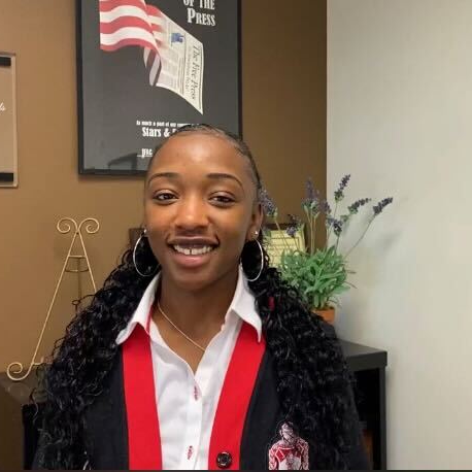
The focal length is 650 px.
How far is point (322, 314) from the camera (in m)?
2.00
